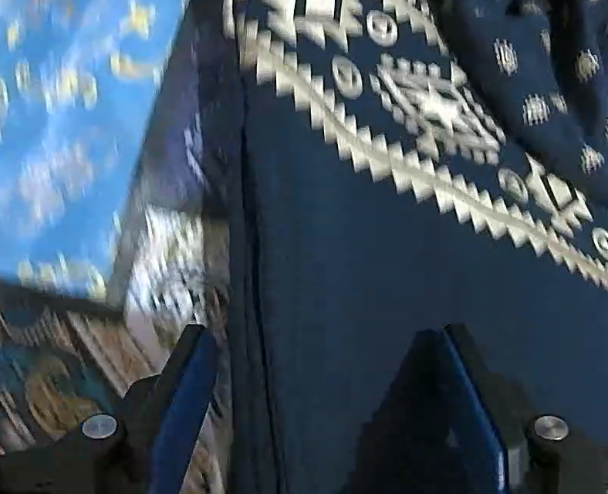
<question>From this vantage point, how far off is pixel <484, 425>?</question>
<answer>3.1 inches</answer>
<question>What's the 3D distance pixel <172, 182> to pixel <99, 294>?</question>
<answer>1.8 inches</answer>
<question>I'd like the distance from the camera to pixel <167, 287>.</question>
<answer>6.1 inches</answer>
